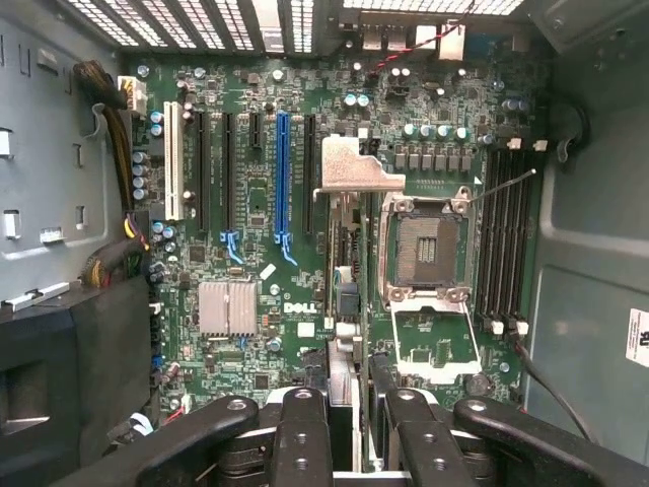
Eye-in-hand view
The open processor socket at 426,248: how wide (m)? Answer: The open processor socket at 426,248: about 0.075 metres.
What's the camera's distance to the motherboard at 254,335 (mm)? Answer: It's 321 millimetres away.
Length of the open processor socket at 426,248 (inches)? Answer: Maybe 5.5 inches.
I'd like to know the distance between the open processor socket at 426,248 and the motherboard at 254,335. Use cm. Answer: Roughly 15.5 centimetres.
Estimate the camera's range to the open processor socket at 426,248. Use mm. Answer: About 320 millimetres from the camera.
